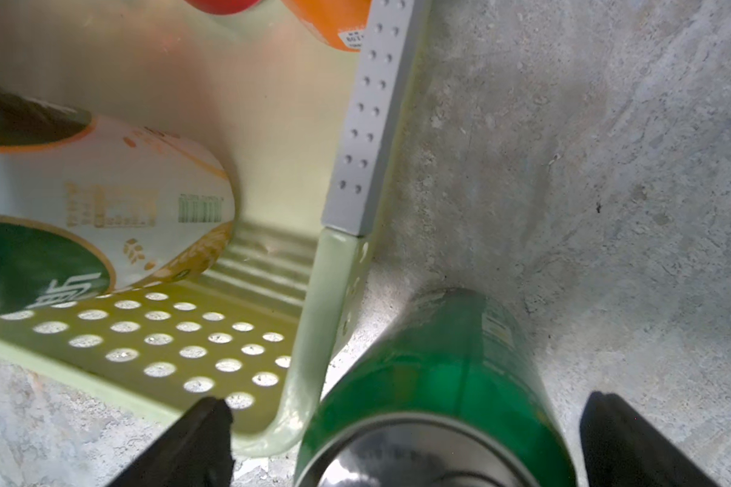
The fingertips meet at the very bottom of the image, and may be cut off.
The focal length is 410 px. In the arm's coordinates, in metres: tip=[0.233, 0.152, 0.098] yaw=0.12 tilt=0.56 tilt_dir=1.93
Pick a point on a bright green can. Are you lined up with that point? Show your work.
Bright green can: at (440, 367)
Going straight down, the gripper lands at: (421, 483)
Gap right in the image ~ 0.005 m
Gap up in the image ~ 0.027 m
Image right, in the arm's axes = (cos(yaw), sin(yaw)) = (cos(0.12), sin(0.12)) = (0.993, 0.120)
Image up, in the arm's axes = (-sin(yaw), cos(yaw)) = (-0.120, 0.993)
Move = gap right * image right + gap up * image up = 0.005 * (0.993, 0.120) + 0.027 * (-0.120, 0.993) = (0.002, 0.027) m
Target = tip + move = (0.233, 0.152) + (0.002, 0.027) = (0.235, 0.179) m
Distance to move = sqrt(0.002**2 + 0.027**2) = 0.027 m
Lined up (within 0.02 m)? 0.027 >= 0.02, so no
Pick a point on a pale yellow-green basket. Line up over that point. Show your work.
Pale yellow-green basket: at (378, 107)
Going straight down, the gripper lands at: (421, 483)
Gap right in the image ~ -0.013 m
Gap up in the image ~ 0.088 m
Image right, in the arm's axes = (cos(yaw), sin(yaw)) = (cos(0.12), sin(0.12)) = (0.993, 0.120)
Image up, in the arm's axes = (-sin(yaw), cos(yaw)) = (-0.120, 0.993)
Move = gap right * image right + gap up * image up = -0.013 * (0.993, 0.120) + 0.088 * (-0.120, 0.993) = (-0.023, 0.086) m
Target = tip + move = (0.233, 0.152) + (-0.023, 0.086) = (0.210, 0.238) m
Distance to move = sqrt((-0.023)**2 + 0.086**2) = 0.089 m
Lined up to begin with (within 0.02 m)? 0.089 >= 0.02, so no
